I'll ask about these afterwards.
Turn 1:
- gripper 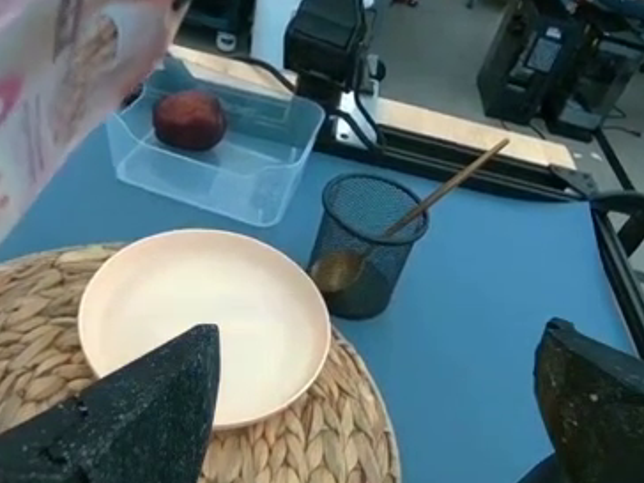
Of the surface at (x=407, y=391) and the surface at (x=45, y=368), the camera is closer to the surface at (x=45, y=368).
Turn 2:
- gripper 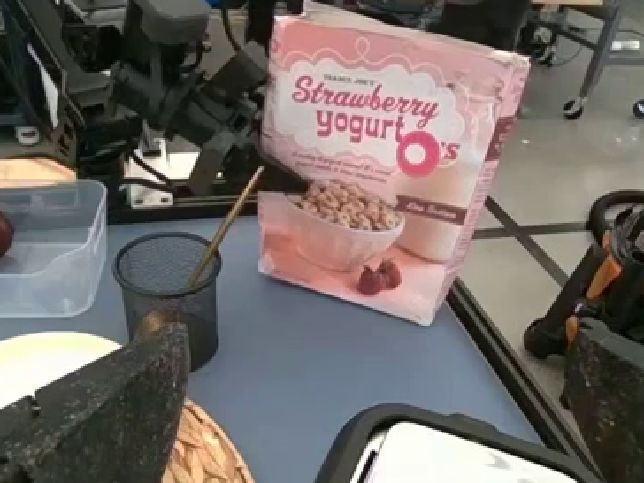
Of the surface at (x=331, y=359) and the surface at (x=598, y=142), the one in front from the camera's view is the surface at (x=331, y=359).
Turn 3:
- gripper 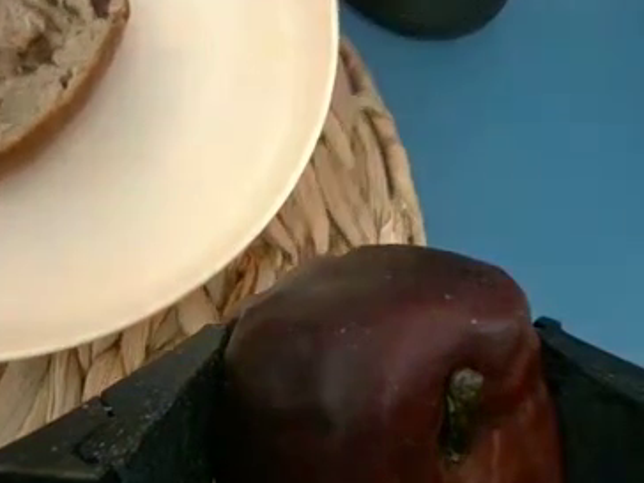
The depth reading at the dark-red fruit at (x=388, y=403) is 7.3 centimeters.
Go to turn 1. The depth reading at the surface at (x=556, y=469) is 23.7 centimeters.
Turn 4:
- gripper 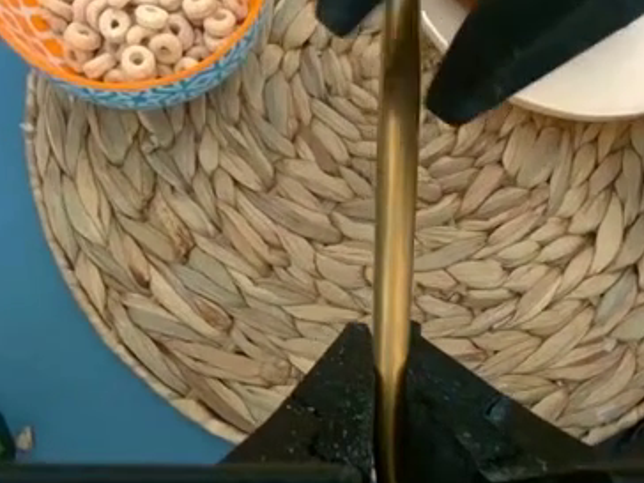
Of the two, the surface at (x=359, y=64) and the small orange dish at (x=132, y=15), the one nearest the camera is the small orange dish at (x=132, y=15).
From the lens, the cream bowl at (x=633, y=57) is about 27.9 centimeters away.
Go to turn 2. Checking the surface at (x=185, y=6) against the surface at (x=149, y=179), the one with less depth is the surface at (x=185, y=6).
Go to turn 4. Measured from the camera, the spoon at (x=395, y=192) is 9.1 centimeters away.
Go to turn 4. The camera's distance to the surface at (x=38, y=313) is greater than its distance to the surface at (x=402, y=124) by 16.4 centimeters.
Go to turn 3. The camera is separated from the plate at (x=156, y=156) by 15.8 centimeters.
